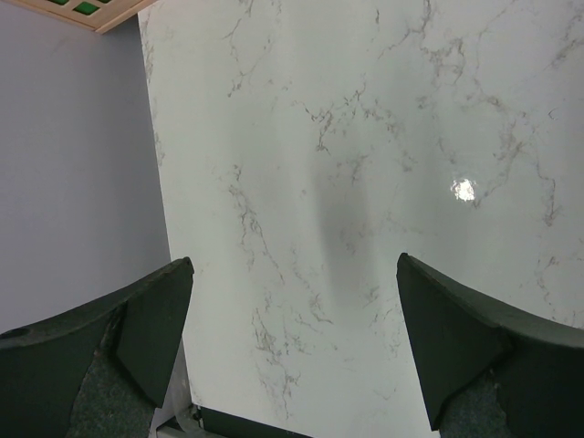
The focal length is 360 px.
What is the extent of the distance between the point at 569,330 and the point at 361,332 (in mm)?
155

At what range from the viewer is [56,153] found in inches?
11.63

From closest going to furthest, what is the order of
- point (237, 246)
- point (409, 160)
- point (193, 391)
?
point (409, 160) → point (237, 246) → point (193, 391)

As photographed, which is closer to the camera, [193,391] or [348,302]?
[348,302]

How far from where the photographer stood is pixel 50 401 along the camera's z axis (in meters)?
0.065

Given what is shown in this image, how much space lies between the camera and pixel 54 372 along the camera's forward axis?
0.213ft

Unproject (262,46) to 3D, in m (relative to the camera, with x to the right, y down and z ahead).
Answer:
(-0.023, -0.116, 0.238)

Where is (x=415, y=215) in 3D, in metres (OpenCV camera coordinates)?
(0.065, -0.003, 0.195)

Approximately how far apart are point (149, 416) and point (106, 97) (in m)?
0.319

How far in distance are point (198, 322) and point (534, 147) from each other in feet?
0.869

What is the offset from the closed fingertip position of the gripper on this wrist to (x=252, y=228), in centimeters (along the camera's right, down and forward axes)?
(-3.1, -1.3, 10.9)

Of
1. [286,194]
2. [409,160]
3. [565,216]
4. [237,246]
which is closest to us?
[565,216]

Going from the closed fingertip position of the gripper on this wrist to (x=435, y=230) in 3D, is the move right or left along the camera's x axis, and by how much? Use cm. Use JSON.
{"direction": "right", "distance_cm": 7.5}

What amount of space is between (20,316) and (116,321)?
247 millimetres

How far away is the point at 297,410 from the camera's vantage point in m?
0.253

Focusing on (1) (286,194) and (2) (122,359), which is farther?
(1) (286,194)

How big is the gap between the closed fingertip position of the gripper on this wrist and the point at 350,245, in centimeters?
7.7

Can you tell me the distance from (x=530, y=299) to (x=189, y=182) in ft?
0.794

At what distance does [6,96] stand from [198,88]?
147 mm

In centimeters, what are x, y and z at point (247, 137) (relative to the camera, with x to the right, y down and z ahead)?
(-3.5, -5.9, 25.3)

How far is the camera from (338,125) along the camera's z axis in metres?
0.214

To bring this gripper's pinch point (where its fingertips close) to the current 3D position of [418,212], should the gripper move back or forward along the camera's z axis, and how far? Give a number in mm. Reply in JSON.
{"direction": "forward", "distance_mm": 45}

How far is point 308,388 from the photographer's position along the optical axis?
0.806 feet

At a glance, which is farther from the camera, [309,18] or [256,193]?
[256,193]

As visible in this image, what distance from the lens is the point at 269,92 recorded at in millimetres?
239

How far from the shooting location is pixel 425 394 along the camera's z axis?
0.386ft

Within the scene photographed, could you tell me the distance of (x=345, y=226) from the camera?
0.219 meters
